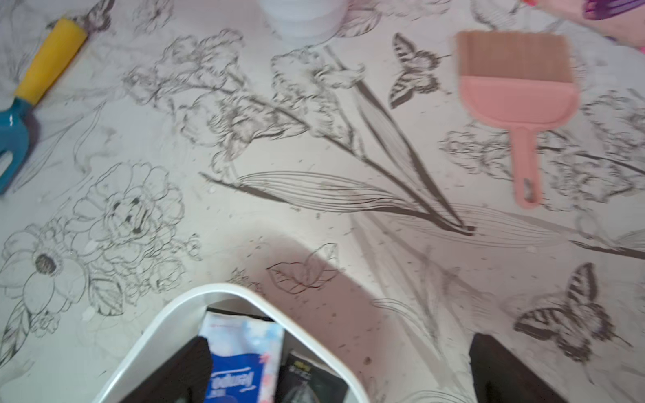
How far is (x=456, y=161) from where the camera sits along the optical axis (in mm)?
268

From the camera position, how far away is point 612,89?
0.274 metres

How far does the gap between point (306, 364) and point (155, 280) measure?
0.537 ft

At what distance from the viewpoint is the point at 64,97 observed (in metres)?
0.333

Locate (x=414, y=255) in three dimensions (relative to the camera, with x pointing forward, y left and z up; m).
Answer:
(0.247, -0.085, -0.046)

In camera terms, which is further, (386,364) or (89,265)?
(89,265)

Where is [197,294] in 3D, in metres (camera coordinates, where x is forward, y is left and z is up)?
(0.192, 0.083, -0.058)

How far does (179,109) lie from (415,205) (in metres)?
0.273

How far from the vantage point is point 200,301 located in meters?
0.202

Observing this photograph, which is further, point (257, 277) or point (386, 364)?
point (257, 277)

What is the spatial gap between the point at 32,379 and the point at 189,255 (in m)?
0.151

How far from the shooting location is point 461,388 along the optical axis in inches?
8.39

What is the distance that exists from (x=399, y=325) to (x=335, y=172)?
14.3 centimetres

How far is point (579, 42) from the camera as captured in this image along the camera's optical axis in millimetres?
296

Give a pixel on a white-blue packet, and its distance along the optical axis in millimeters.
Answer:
[238,363], 182 millimeters

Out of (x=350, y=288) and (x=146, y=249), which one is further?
(x=146, y=249)

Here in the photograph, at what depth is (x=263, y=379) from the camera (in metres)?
0.179

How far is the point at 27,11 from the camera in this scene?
37.9 centimetres
